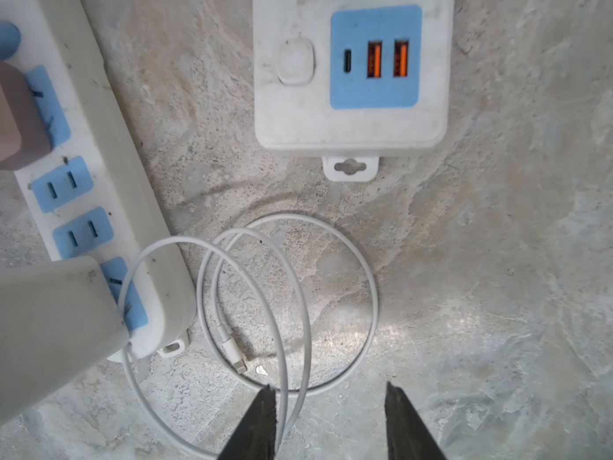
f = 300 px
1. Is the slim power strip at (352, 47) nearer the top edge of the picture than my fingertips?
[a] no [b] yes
[b]
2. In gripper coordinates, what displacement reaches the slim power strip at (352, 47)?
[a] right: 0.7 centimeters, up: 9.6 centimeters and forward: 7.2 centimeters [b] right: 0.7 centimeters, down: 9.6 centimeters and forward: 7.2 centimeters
[a]
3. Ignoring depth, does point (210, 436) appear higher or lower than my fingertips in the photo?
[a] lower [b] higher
[a]
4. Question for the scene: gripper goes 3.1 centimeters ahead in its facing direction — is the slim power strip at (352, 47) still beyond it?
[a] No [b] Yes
[b]
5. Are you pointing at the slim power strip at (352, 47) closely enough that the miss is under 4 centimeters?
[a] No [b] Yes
[a]
